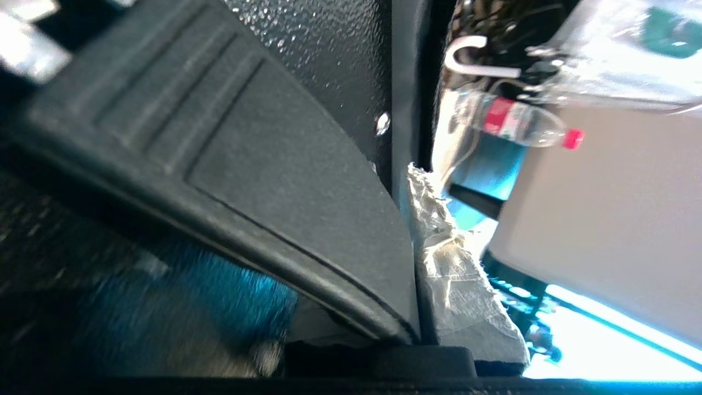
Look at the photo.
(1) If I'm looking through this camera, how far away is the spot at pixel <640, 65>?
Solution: 0.463 m
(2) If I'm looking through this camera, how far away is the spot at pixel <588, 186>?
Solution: 0.641 m
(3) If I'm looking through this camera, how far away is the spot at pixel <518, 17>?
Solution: 0.523 m
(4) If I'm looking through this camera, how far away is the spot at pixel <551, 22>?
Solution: 0.529 m
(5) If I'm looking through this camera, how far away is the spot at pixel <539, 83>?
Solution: 0.541 m
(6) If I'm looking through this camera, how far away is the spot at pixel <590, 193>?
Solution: 0.640 m
